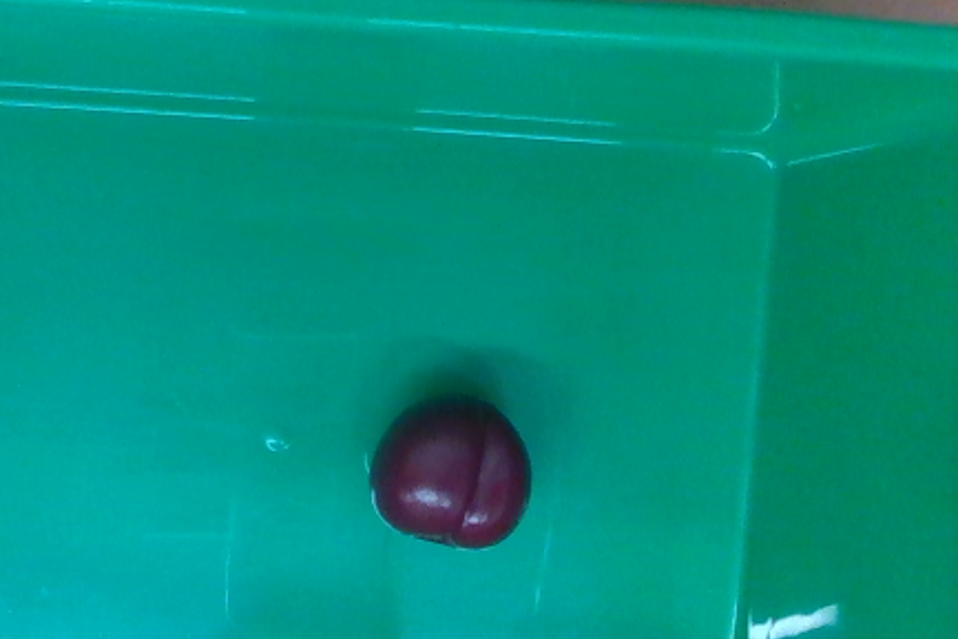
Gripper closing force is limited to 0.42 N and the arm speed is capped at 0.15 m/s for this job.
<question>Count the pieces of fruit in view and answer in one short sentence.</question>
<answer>There is one piece of fruit.</answer>
<question>Which of the dark red fruit at (452,474) and the green bin at (275,32) is the camera farther from?</question>
<answer>the dark red fruit</answer>
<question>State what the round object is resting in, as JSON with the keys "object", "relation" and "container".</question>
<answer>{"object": "dark red round fruit", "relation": "in", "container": "green plastic bin"}</answer>
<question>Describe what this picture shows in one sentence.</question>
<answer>A shiny, dark red, plum-like fruit with a crease down its side sits on the bottom of a green plastic bin.</answer>
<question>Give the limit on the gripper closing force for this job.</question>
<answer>0.42 N</answer>
<question>What does the dark red fruit at (452,474) measure across?</question>
<answer>2.1 inches</answer>
